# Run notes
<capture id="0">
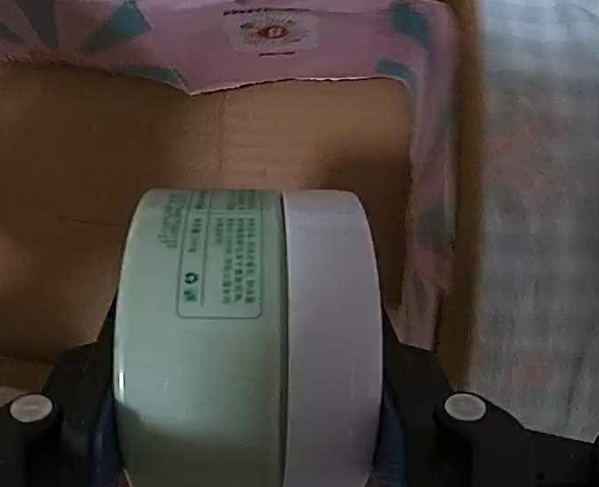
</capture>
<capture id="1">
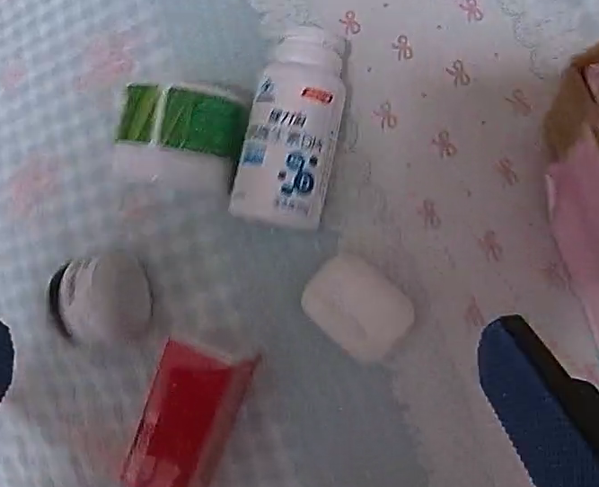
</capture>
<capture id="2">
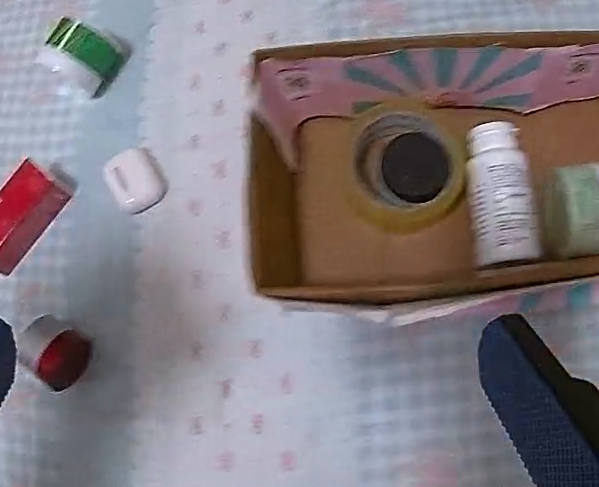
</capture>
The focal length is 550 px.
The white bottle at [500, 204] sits 37.7 cm from the camera.
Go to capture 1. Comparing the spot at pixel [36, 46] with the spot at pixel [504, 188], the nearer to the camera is the spot at pixel [504, 188].
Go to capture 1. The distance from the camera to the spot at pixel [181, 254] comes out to 33.6 cm.
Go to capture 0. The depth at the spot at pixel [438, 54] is 16.0 cm.
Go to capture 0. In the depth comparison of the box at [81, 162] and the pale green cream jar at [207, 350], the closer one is the pale green cream jar.
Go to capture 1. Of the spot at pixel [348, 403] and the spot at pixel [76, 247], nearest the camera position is the spot at pixel [348, 403].
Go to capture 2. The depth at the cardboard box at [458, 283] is 32.5 cm.
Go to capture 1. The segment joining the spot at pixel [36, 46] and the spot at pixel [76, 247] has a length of 16.8 cm.
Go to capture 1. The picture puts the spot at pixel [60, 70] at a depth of 36.8 cm.
